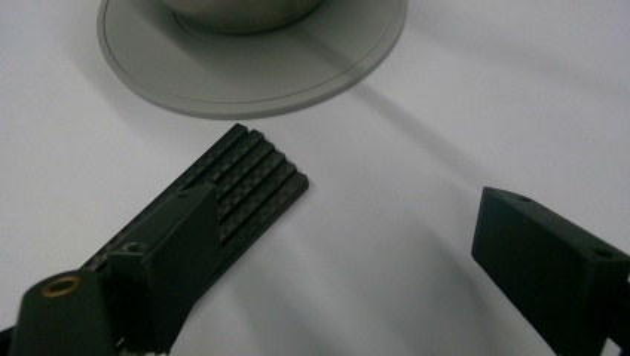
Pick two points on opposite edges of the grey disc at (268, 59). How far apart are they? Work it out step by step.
Physical size ≈ 13.0 cm
Endpoints: (107, 59), (382, 59)
Apparent size = 382 − 107 = 275 px
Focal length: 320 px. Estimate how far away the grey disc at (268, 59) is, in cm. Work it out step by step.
Distance = focal length × physical size / apparent size = 320 × 13.0 / 275 = 15.1 cm
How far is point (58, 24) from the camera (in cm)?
17.1
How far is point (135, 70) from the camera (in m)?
0.15
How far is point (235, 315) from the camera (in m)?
0.10
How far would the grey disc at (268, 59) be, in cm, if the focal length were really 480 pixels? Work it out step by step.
Distance = focal length × physical size / apparent size = 480 × 13.0 / 275 = 22.7 cm
